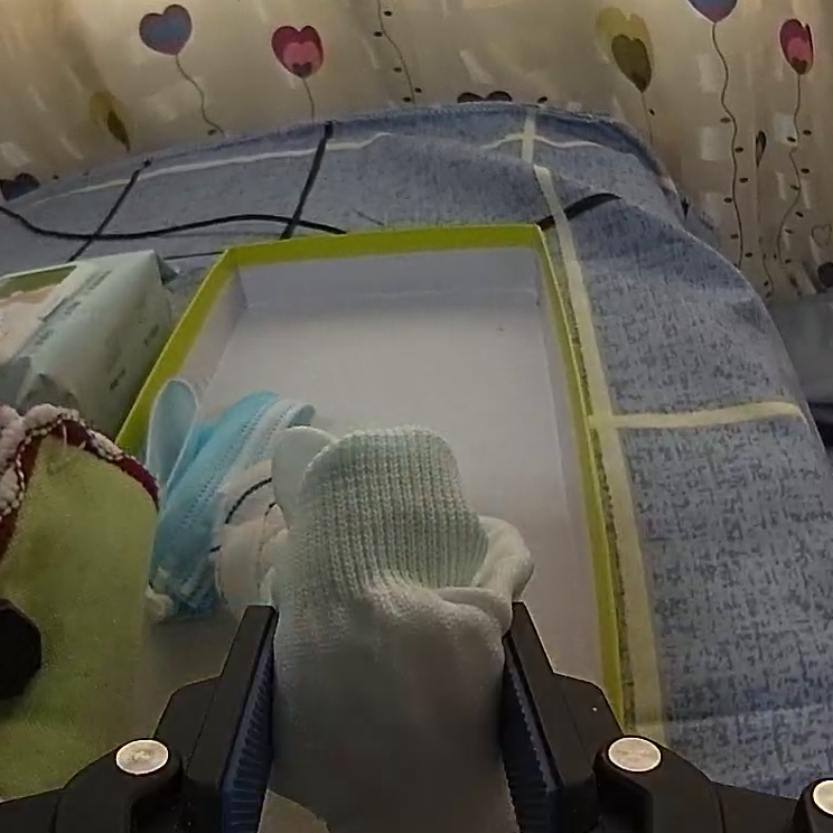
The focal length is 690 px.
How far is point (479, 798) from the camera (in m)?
0.099
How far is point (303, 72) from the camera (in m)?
0.526
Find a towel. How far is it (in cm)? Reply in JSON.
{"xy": [25, 581], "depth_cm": 11.7}
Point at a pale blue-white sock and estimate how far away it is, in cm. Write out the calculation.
Position in the image: (394, 570)
Opposite edges: (276, 641), (502, 645)
Span in pixels = √((502 - 276)² + (645 - 641)²) = 226 px
True span ≈ 3.5 cm
Distance from the camera = focal length · true span / span in pixels = 690 · 3.5 / 226 = 10.7 cm
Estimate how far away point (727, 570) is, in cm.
19.2
